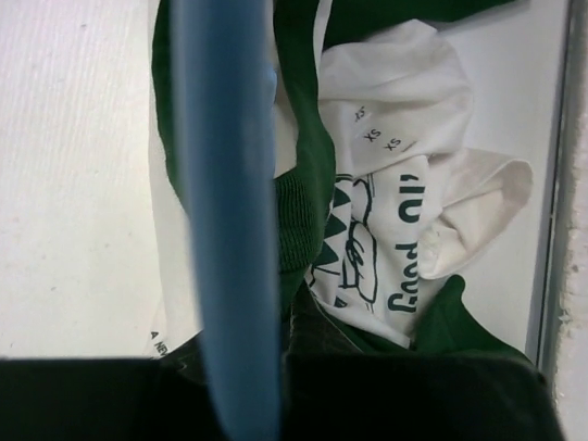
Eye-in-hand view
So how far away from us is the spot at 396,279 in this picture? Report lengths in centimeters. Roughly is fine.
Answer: Approximately 26 centimeters
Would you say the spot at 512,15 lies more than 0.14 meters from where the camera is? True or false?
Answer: True
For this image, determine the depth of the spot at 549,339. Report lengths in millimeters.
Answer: Approximately 297 millimeters
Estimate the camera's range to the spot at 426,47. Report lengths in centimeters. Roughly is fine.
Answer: Approximately 27 centimeters
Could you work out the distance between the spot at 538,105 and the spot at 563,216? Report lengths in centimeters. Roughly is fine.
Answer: Approximately 8 centimeters
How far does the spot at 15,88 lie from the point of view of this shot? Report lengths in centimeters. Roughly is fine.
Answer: Approximately 27 centimeters
